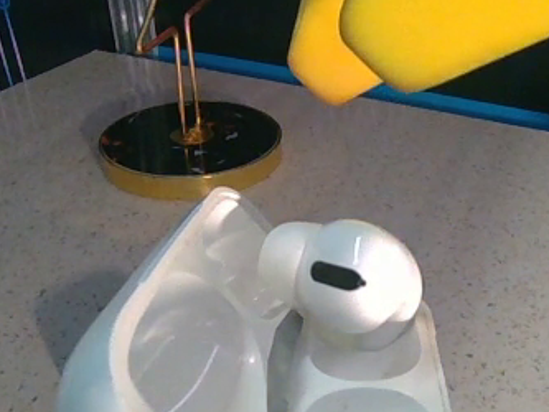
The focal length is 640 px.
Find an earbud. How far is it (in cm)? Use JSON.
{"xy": [347, 274], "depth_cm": 7.7}
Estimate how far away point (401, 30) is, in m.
0.085
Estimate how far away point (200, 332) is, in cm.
6.9
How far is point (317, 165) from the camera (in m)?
0.560
